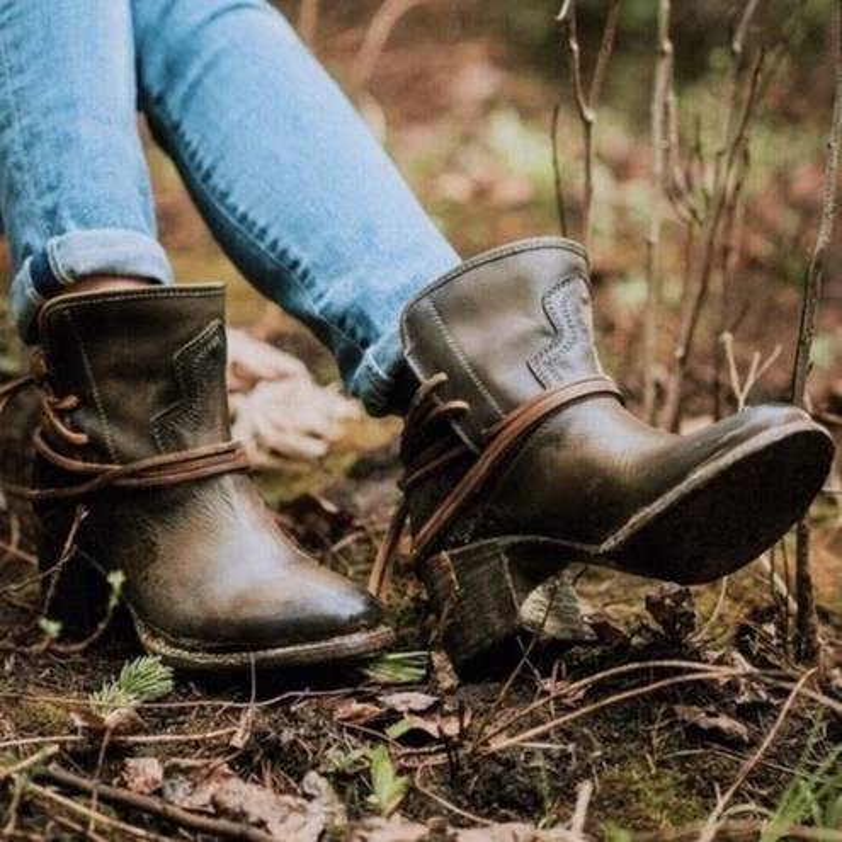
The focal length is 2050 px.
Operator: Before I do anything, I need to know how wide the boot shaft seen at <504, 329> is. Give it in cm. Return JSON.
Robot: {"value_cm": 12.4}
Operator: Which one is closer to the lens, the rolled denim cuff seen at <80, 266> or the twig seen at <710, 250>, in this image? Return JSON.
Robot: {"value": "rolled denim cuff"}
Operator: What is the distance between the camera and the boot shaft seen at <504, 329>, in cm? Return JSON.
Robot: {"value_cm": 125.2}
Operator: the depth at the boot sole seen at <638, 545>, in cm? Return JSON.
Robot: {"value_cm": 117.2}
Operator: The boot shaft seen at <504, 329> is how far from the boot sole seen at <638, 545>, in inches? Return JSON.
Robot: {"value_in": 6.6}
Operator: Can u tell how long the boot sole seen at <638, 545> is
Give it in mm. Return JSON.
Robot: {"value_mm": 240}
